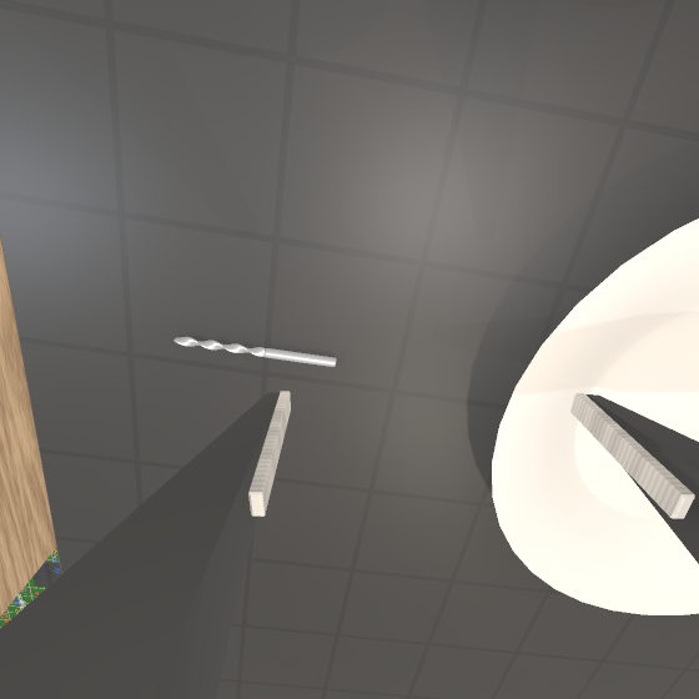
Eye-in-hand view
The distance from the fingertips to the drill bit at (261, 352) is 72 mm.
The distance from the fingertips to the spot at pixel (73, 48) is 140 mm.
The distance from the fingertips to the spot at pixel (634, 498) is 137 mm.
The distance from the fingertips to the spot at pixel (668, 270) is 89 mm.
